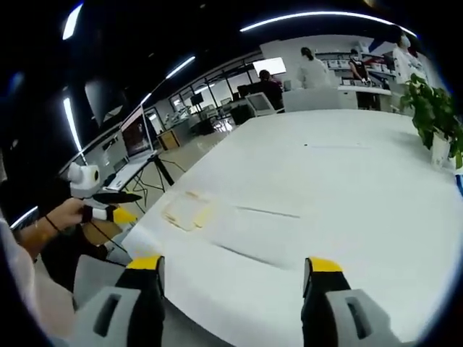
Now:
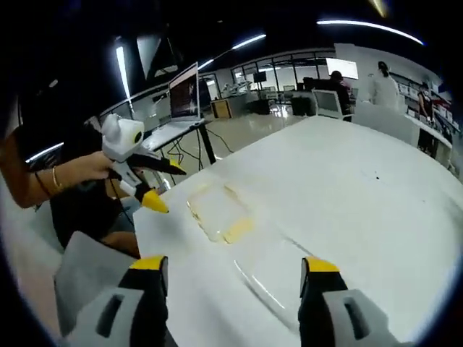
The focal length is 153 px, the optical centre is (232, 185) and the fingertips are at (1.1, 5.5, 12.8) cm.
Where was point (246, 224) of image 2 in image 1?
[211, 211]
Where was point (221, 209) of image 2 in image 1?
[188, 209]
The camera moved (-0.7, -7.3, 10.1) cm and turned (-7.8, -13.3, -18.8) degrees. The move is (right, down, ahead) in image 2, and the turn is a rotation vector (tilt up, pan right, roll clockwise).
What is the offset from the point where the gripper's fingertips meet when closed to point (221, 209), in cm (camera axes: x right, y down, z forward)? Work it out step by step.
In image 1: (188, 209)
Lens distortion: small
With the camera's turn undone = (188, 209) rotated by (7.8, 13.3, 18.8) degrees = (223, 179)
Parallax in y = 179 - 209 = -30 px
Pixels from centre = 179 - 185 = -6 px
Depth = (focal length · move down - pixels from centre · move ahead) / parallax = (153 · (-7.3) - (-6) · 10.1) / (-30) = (-1116.9 - (-60.6)) / (-30) = -1056.3 / (-30) = 35.2 cm
Right of the camera = (x - centre x) · depth / focal length = (221 - 232) · 35.2 / 153 = -2.5 cm
Down from the camera = (y - centre y) · depth / focal length = (209 - 185) · 35.2 / 153 = 5.5 cm
From the fingertips = (right, down, depth) - fingertips = (-2.5, 5.5, 35.2) - (1.1, 5.5, 12.8) = (-3.6, 0.0, 22.4) cm
Would the fingertips close on that exact spot? no
